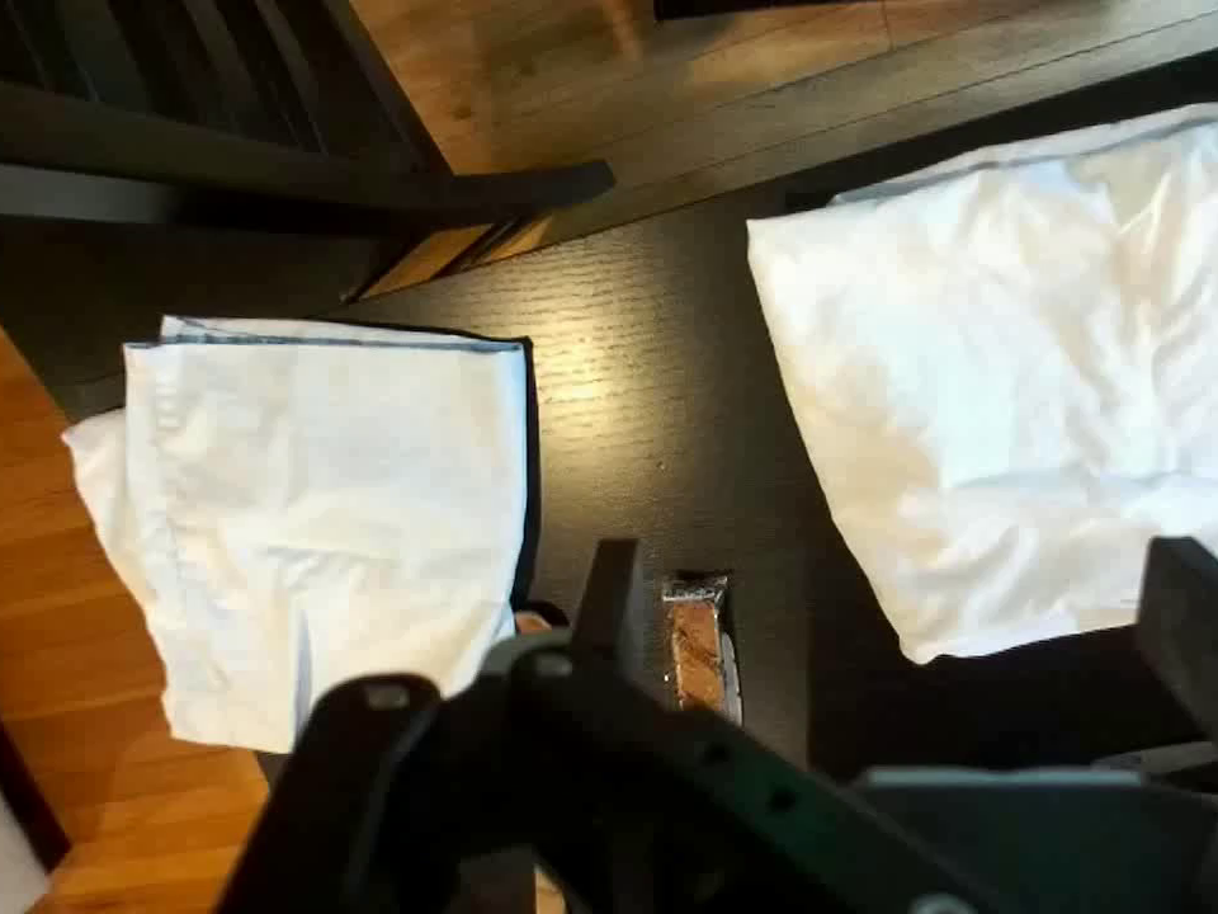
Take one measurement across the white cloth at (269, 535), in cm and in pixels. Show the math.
Real span ≈ 26.6 cm
Edge pixels: (98, 531), (520, 541)
Span in the image = √((520 − 98)² + (541 − 531)²) = 422 px
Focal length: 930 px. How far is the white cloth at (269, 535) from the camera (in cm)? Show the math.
Distance from the camera = focal length × real span ÷ span in the image = 930 × 26.6 ÷ 422 = 58.6 cm
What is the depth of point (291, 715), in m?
0.591
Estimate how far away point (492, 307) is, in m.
0.519
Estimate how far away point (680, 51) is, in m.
1.179
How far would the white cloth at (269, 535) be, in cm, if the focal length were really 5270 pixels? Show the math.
Distance from the camera = focal length × real span ÷ span in the image = 5270 × 26.6 ÷ 422 = 332.2 cm
